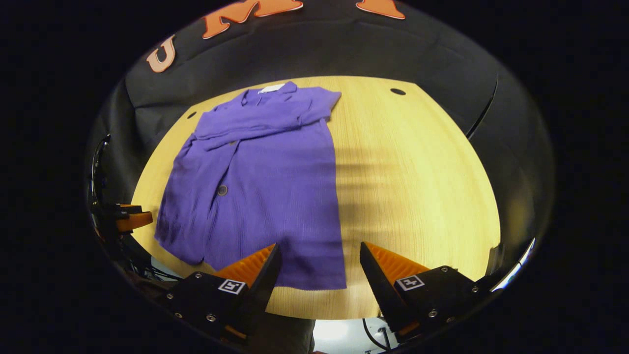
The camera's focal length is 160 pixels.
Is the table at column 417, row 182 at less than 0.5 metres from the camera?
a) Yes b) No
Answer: a
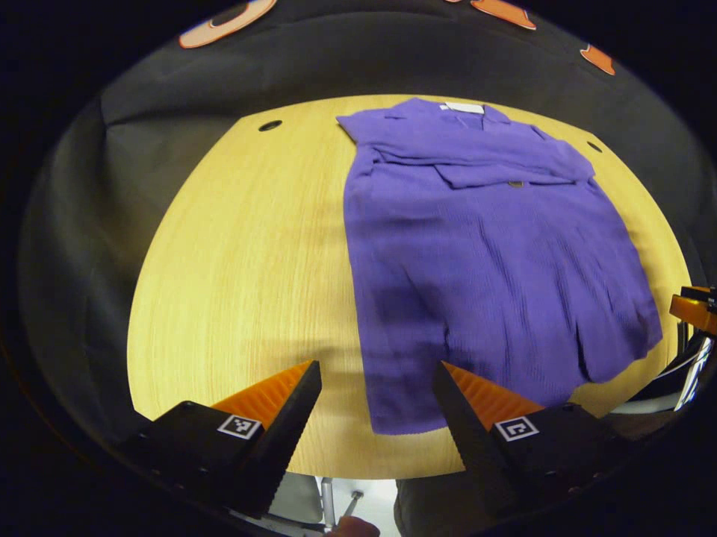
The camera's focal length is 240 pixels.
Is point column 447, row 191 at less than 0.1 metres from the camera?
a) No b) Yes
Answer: a
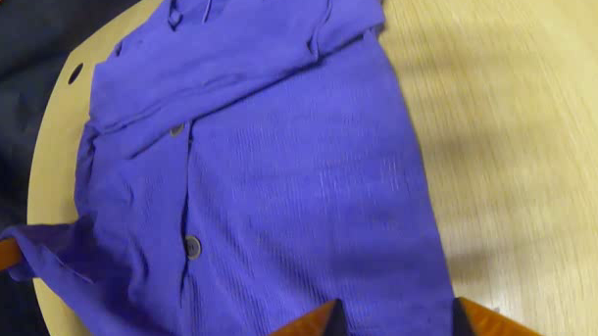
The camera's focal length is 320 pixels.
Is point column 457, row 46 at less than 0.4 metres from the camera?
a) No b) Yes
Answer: b
